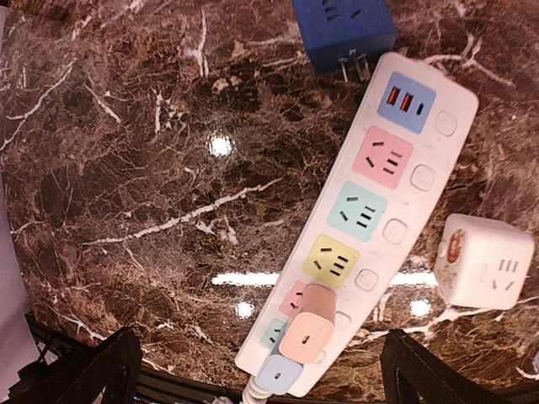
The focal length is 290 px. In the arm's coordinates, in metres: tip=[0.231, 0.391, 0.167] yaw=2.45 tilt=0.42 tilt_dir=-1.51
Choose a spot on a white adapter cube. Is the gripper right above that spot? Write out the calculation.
White adapter cube: at (483, 260)
Going straight down, the gripper lands at: (311, 250)
Offset right in the image: about 0.120 m
Offset up in the image: about 0.006 m, after correcting for the viewing angle (in raw pixels, the point is below the landing spot)
Image right, in the arm's axes = (cos(yaw), sin(yaw)) = (cos(2.45), sin(2.45)) = (-0.770, 0.638)
Image up, in the arm's axes = (-sin(yaw), cos(yaw)) = (-0.638, -0.770)
Move = offset right * image right + offset up * image up = 0.120 * (-0.770, 0.638) + 0.006 * (-0.638, -0.770) = (-0.096, 0.072) m
Target = tip + move = (0.231, 0.391) + (-0.096, 0.072) = (0.135, 0.463) m
Length of the move = sqrt((-0.096)^2 + 0.072^2) = 0.120 m
Lined up (within 0.02 m)? 0.120 >= 0.02, so no
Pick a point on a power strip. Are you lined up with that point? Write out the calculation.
Power strip: at (408, 130)
Going straight down, the gripper lands at: (311, 250)
Offset right in the image: about 0.067 m
Offset up in the image: about 0.087 m
Image right, in the arm's axes = (cos(yaw), sin(yaw)) = (cos(2.45), sin(2.45)) = (-0.770, 0.638)
Image up, in the arm's axes = (-sin(yaw), cos(yaw)) = (-0.638, -0.770)
Move = offset right * image right + offset up * image up = 0.067 * (-0.770, 0.638) + 0.087 * (-0.638, -0.770) = (-0.107, -0.024) m
Target = tip + move = (0.231, 0.391) + (-0.107, -0.024) = (0.124, 0.367) m
Length of the move = sqrt((-0.107)^2 + (-0.024)^2) = 0.110 m
Lined up (within 0.02 m)? 0.110 >= 0.02, so no
